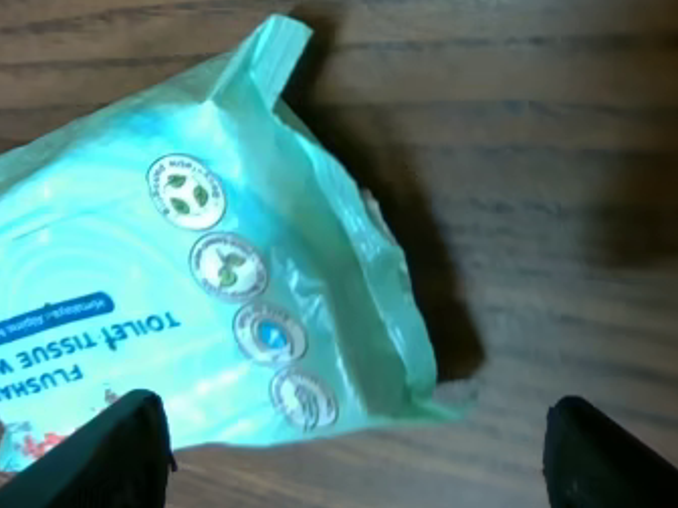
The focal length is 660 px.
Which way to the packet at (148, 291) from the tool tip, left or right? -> Left, I think.
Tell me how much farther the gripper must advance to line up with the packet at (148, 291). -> 2.6 centimetres or so.
